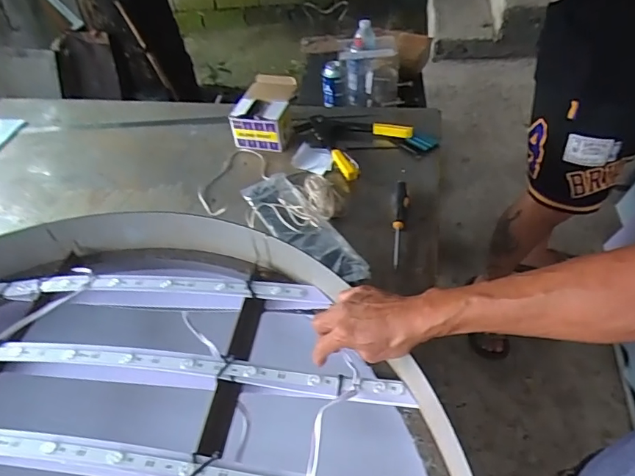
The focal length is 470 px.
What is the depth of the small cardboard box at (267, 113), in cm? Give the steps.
Edge pixels: (263, 74), (263, 151)
Physical size across the line of sight ≈ 17.7 cm
Apparent size = 151 - 74 = 77 px
Depth = focal length · physical size / apparent size = 470 · 17.7 / 77 = 108.0 cm
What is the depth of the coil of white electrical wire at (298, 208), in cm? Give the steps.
Edge pixels: (252, 211), (337, 190)
Physical size across the line of sight ≈ 16.6 cm
Apparent size = √((337 - 252)² + (211 - 190)²) = 88 px
Depth = focal length · physical size / apparent size = 470 · 16.6 / 88 = 88.7 cm
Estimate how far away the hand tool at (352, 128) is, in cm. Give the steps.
Edge pixels: (292, 127), (438, 141)
Physical size across the line of sight ≈ 32.5 cm
Apparent size = √((438 - 292)² + (141 - 127)²) = 147 px
Depth = focal length · physical size / apparent size = 470 · 32.5 / 147 = 103.9 cm
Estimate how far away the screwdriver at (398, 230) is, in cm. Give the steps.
Edge pixels: (403, 181), (395, 269)
Physical size across the line of sight ≈ 15.9 cm
Apparent size = √((403 - 395)² + (269 - 181)²) = 88 px
Depth = focal length · physical size / apparent size = 470 · 15.9 / 88 = 84.9 cm
